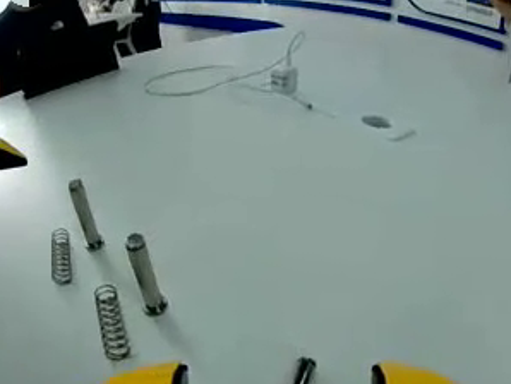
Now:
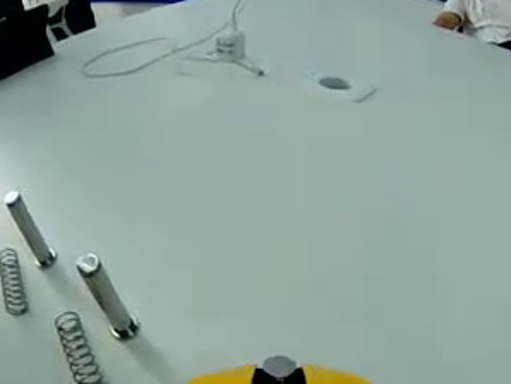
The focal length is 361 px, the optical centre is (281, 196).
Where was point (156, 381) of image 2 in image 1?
[175, 352]
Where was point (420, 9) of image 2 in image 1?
[475, 56]
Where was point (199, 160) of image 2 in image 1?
[244, 177]
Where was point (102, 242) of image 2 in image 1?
[147, 235]
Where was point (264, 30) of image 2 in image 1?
[319, 66]
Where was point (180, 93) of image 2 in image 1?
[234, 118]
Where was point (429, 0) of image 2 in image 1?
[484, 48]
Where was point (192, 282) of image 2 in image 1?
[222, 276]
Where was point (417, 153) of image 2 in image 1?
[444, 190]
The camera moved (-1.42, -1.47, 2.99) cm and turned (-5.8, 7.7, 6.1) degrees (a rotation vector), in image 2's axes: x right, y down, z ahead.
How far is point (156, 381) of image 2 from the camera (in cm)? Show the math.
In image 1: (175, 352)
Lens distortion: too large to triangulate
Depth by eye ≈ 15.5 cm
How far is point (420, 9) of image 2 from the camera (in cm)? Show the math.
In image 1: (475, 56)
Lens distortion: too large to triangulate
Depth by eye ≈ 177.1 cm
